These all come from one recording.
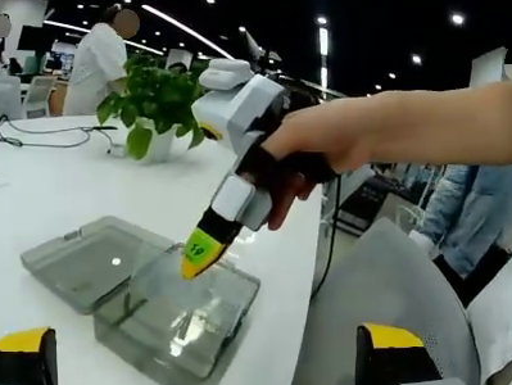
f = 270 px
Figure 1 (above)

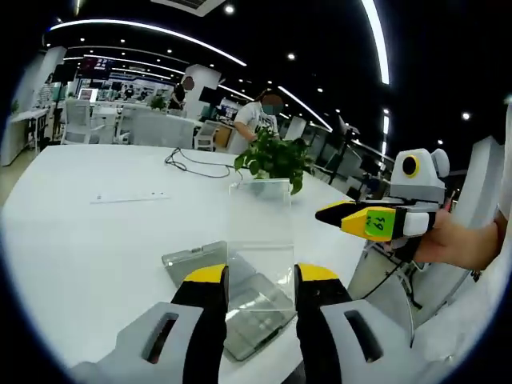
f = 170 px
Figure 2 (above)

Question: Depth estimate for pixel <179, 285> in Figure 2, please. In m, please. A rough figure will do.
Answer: 0.23m

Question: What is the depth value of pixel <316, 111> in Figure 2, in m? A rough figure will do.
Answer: 4.71m

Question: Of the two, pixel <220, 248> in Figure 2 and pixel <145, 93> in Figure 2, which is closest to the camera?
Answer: Pixel <220, 248> in Figure 2

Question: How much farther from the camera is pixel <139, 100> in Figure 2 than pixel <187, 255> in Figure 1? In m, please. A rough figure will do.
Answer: 4.09m

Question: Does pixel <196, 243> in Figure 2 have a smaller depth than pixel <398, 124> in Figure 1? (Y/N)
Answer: N

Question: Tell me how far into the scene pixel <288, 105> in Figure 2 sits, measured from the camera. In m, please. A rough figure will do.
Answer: 5.01m

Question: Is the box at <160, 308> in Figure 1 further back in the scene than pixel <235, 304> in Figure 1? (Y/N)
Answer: N

